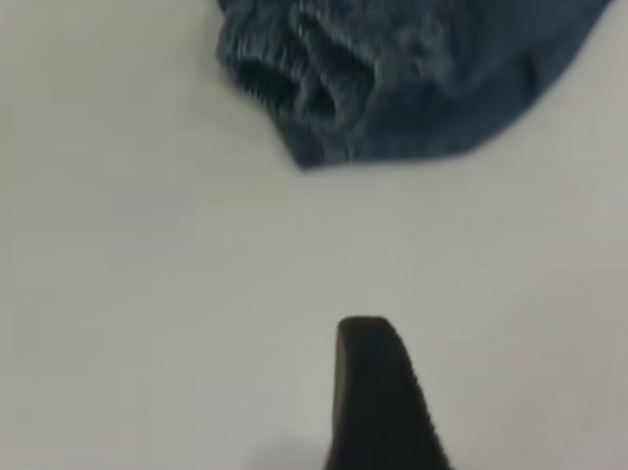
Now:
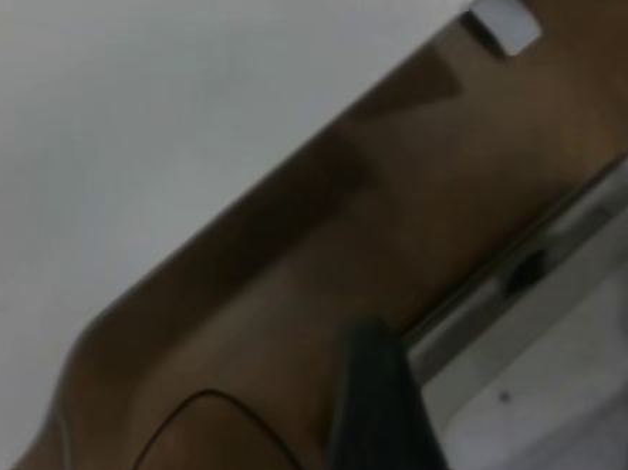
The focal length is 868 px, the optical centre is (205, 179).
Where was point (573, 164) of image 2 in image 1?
out of view
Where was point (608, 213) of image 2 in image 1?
out of view
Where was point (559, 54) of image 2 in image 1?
out of view
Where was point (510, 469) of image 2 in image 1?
out of view
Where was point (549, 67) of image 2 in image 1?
out of view
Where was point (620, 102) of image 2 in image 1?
out of view
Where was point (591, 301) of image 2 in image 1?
out of view
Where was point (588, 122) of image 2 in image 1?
out of view
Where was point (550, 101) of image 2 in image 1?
out of view
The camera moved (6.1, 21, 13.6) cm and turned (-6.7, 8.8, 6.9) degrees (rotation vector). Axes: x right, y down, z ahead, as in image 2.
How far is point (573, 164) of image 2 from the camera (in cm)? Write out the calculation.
Same point in image 1: out of view, so can't triangulate
Depth ≈ 52.9 cm
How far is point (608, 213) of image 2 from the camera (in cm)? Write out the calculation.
Same point in image 1: out of view, so can't triangulate
Depth ≈ 48.6 cm
